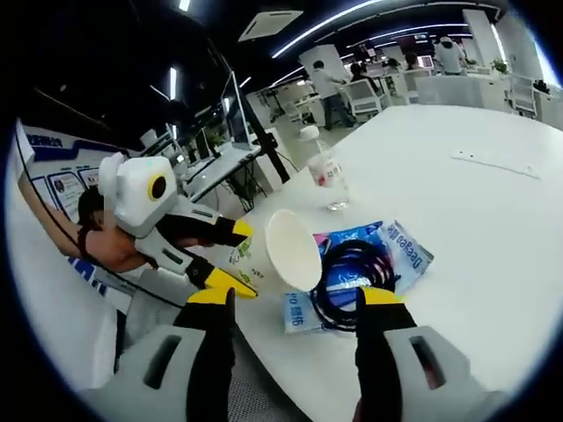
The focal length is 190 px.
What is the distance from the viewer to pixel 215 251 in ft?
1.52

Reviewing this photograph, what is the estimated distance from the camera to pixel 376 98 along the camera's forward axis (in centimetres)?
210.9

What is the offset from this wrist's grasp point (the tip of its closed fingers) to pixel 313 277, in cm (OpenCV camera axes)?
(1.0, 0.7, 2.5)

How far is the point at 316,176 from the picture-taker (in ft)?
1.13

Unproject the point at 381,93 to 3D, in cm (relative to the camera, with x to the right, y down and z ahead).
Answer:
(140.2, -171.0, 222.3)

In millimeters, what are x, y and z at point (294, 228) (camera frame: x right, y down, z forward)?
(4, 20, 166)

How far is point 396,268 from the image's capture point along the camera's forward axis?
0.682 feet

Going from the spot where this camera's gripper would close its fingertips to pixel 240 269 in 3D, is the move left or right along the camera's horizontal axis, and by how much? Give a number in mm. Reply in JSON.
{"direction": "left", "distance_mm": 55}

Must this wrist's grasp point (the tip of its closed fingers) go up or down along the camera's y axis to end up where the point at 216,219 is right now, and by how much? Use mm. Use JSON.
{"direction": "up", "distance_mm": 39}

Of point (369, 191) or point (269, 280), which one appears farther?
point (369, 191)

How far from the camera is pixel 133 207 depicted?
4.83 inches

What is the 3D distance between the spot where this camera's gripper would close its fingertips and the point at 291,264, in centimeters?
1.9

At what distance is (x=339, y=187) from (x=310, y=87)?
5316 millimetres

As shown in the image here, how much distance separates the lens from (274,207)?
0.51 metres

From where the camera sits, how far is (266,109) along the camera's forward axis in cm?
498.7

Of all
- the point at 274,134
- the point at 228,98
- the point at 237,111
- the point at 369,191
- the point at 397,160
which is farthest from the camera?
the point at 274,134

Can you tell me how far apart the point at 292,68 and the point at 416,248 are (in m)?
5.81

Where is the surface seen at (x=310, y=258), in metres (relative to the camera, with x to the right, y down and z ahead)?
(0.019, 0.048, 0.163)

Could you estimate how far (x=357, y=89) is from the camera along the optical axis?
221.9 centimetres

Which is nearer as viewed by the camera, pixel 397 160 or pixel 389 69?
pixel 397 160

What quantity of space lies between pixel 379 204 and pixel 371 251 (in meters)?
0.15

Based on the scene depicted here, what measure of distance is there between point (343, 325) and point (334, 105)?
3.82 metres

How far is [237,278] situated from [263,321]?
0.453 feet

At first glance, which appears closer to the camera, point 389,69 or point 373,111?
point 373,111

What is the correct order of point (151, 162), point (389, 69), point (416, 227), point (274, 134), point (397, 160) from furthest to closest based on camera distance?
point (389, 69) → point (274, 134) → point (397, 160) → point (416, 227) → point (151, 162)

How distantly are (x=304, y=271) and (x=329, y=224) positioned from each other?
0.22 m

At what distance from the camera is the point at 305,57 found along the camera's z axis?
13.208ft
